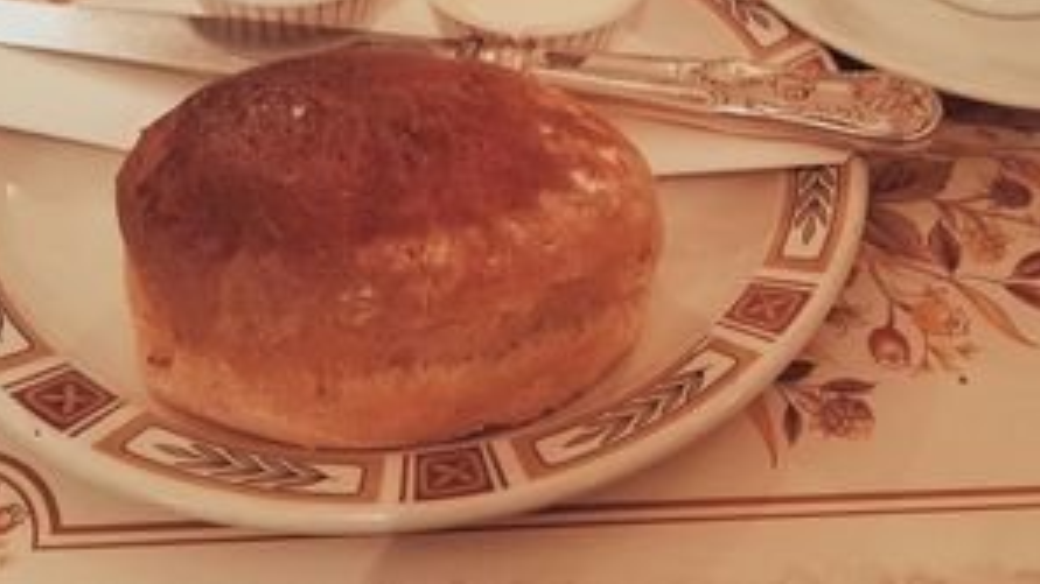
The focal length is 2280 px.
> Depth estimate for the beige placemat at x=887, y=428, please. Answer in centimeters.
43.3
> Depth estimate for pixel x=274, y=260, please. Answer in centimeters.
40.0
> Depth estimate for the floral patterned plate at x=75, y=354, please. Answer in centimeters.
42.6
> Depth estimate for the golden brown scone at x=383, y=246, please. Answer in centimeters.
40.1
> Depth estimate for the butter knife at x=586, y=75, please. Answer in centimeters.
47.7
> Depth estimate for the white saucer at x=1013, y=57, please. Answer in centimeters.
50.6
